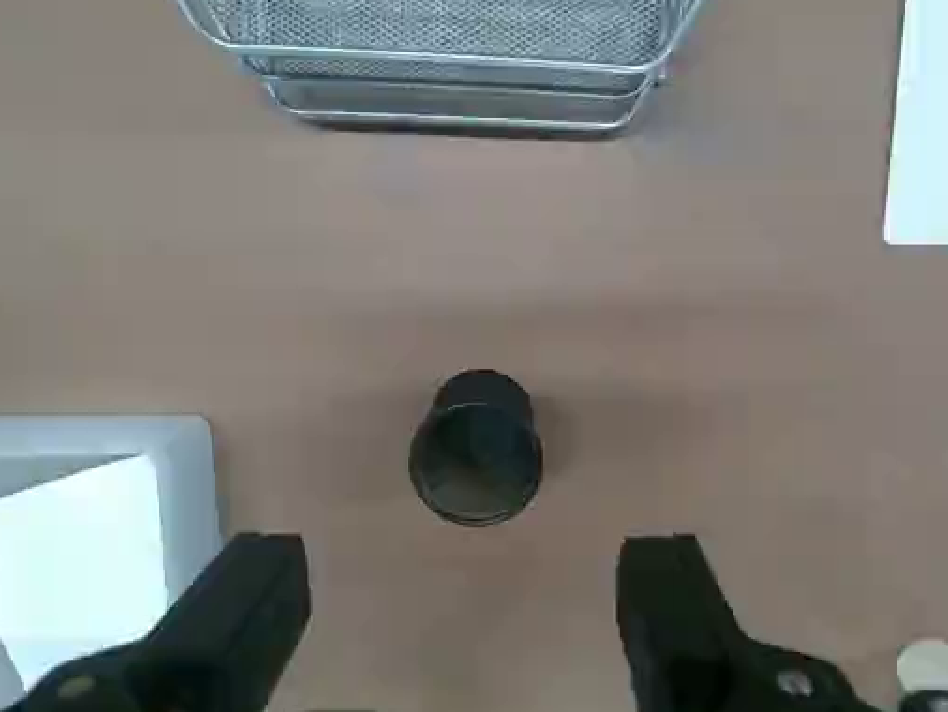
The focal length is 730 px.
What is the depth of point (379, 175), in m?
0.544
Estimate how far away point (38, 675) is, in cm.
62.3
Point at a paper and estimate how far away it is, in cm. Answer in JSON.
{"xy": [49, 561], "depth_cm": 60.3}
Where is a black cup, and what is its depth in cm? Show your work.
Position in the image: (474, 448)
Edges: (475, 370), (475, 525)
Size in pixels = 525 - 370 = 155 px
Real size ≈ 11.8 cm
Distance = focal length · real size / size in pixels = 730 · 11.8 / 155 = 55.6 cm
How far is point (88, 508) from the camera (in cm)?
59.4
